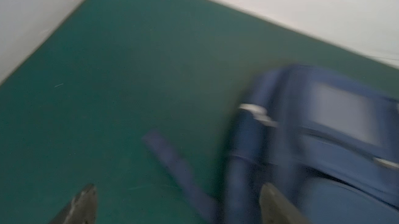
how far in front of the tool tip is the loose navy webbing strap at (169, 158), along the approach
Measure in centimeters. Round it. 15 cm
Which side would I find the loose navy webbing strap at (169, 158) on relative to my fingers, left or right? Left
